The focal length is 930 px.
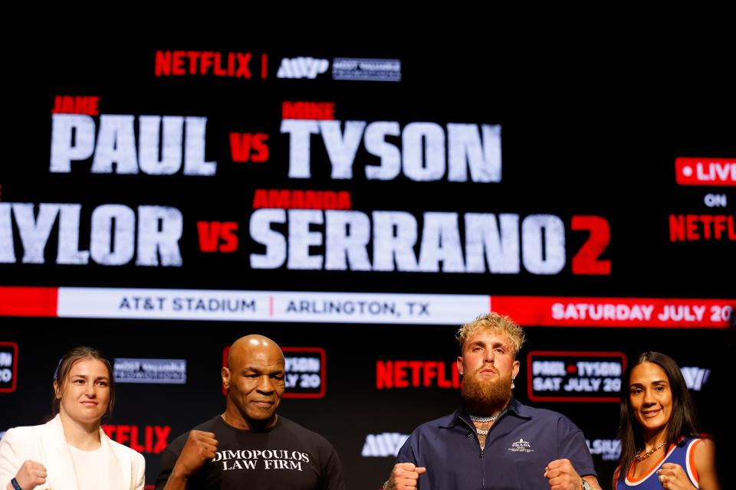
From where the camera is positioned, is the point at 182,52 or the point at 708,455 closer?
the point at 708,455

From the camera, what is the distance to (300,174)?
4984 mm

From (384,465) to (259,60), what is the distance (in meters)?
2.30

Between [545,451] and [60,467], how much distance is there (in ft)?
5.40

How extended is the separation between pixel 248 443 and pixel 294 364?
1.81 m

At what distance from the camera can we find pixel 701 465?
3072 millimetres

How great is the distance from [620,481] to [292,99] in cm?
276

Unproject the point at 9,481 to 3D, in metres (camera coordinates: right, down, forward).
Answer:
(-1.20, 0.79, 3.10)

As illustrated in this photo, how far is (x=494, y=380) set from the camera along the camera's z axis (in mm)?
3188

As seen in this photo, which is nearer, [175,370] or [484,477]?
[484,477]

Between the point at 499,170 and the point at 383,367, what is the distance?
126cm

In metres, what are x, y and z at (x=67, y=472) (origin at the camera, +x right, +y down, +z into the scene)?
(-1.02, 0.77, 3.15)

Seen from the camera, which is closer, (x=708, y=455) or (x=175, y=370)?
(x=708, y=455)

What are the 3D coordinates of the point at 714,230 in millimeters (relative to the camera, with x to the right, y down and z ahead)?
(1898, -78, 5078)

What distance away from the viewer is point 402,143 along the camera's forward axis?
509 centimetres

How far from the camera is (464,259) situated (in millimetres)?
4938

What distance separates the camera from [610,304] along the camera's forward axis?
4.93 meters

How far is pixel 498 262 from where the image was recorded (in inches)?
195

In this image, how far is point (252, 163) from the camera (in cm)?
498

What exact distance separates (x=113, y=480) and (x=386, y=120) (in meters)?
2.60

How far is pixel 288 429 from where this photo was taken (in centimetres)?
305
